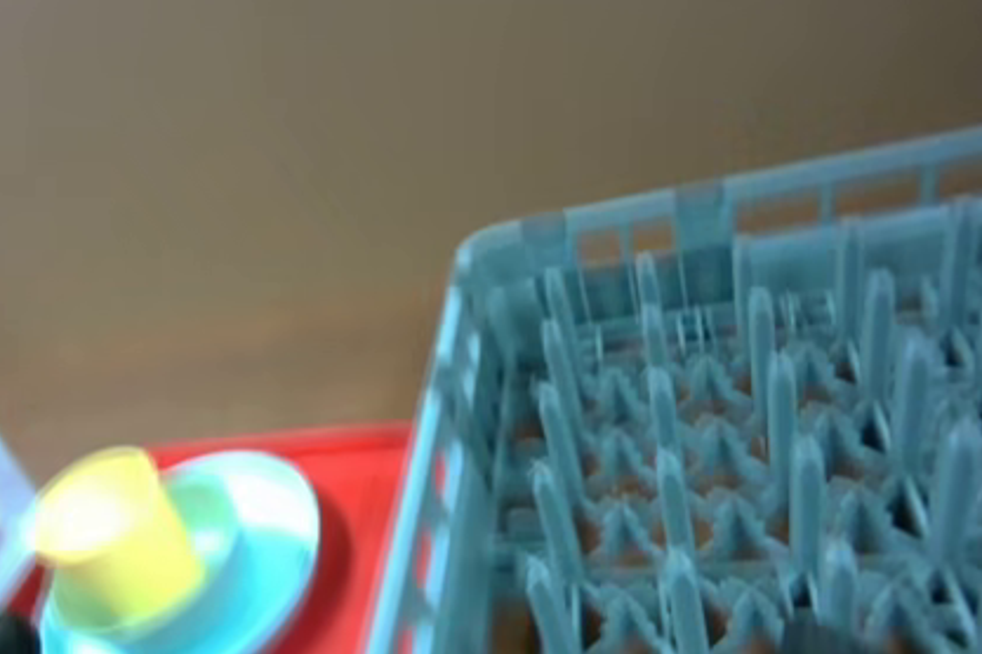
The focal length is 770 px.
Relative to where the hand is now, is the yellow cup left or right?
With the gripper as reference, the yellow cup sits to the left.
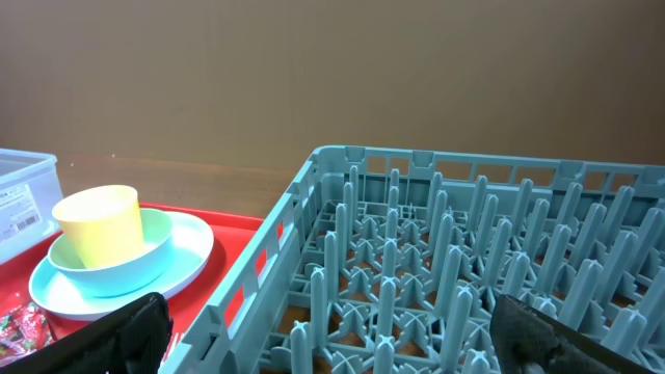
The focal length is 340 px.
Relative to where the hand is now, is the yellow cup left or right?
With the gripper as reference, the yellow cup sits to the left.
